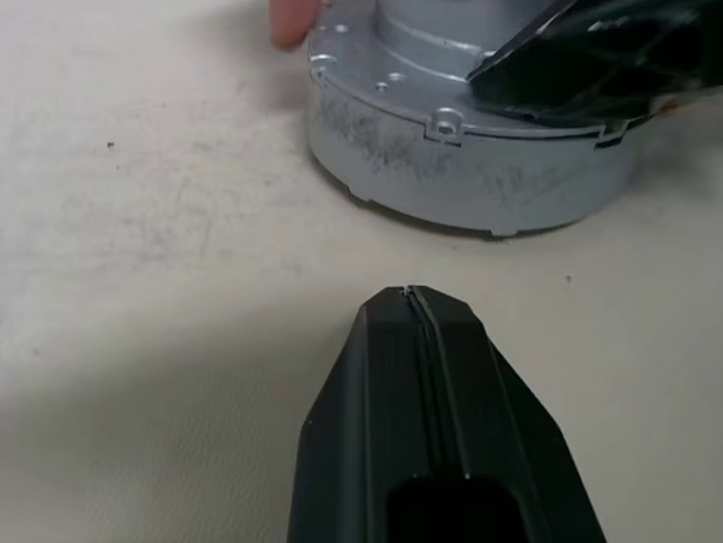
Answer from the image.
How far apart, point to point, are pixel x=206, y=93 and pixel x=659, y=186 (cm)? I'd say 13.6 centimeters.
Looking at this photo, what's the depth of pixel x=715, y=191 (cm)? About 15.2 centimeters.
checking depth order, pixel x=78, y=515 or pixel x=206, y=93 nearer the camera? Going with pixel x=78, y=515.
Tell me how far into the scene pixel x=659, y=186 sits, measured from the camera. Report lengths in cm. It's about 15.1 centimeters away.
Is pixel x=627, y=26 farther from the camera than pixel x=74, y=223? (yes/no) no
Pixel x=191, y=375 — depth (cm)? The camera is 10.2 centimeters from pixel x=191, y=375.
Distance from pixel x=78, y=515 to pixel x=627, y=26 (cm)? It comes to 11.3 centimeters.
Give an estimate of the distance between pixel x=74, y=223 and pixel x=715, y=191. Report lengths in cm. I'd say 16.6 centimeters.
